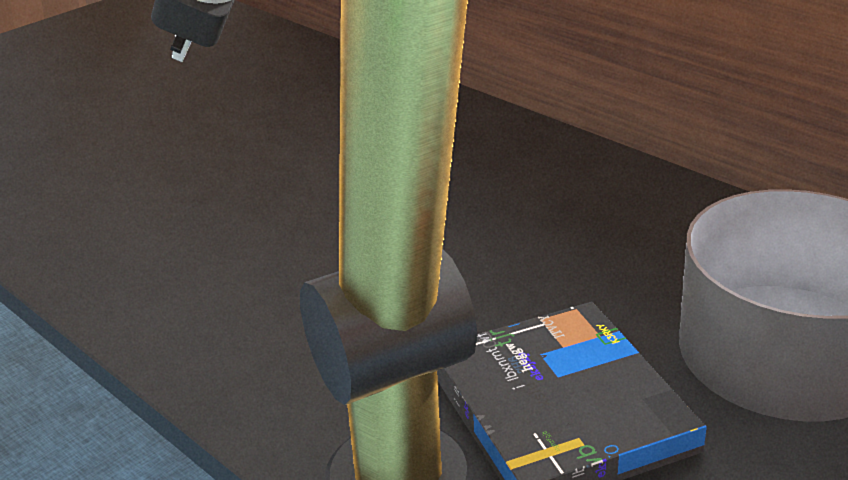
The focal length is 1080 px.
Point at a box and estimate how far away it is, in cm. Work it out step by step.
Location: (569, 401)
Opposite edges: (471, 433), (655, 371)
Size in pixels = √((655 - 471)² + (433 - 371)²) = 194 px
Actual size ≈ 14.4 cm
Depth = focal length × actual size / size in pixels = 1080 × 14.4 / 194 = 80.2 cm
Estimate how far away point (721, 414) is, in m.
0.790
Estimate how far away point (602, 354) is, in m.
0.812
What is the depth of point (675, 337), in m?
0.866
